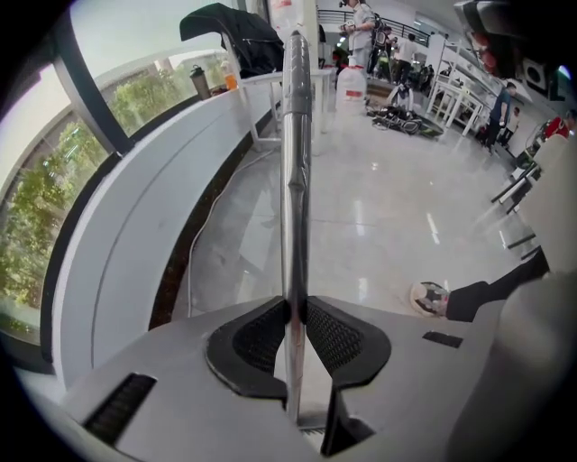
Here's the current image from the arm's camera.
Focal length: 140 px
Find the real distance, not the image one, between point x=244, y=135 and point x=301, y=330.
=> Approximately 97.8 cm.
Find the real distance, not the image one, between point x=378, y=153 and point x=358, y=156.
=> Approximately 16.3 cm.
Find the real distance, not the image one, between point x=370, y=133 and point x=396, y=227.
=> Approximately 87.7 cm.
